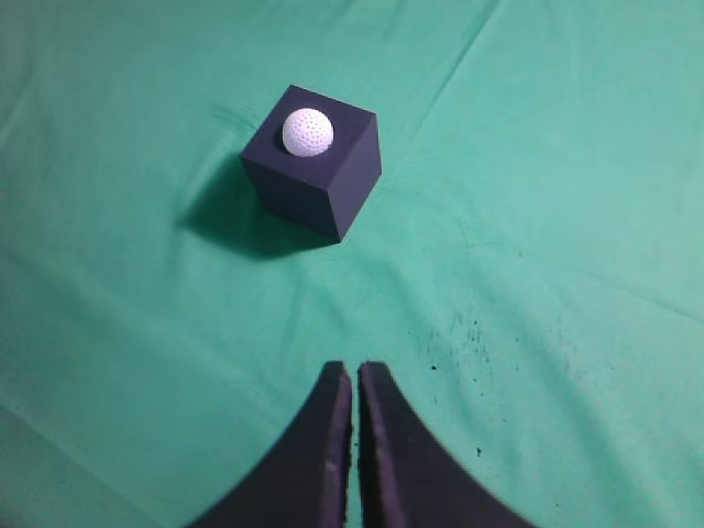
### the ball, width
around 0.037 meters

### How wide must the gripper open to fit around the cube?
around 0.109 meters

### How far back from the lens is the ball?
around 0.406 meters

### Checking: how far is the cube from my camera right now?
around 0.399 meters

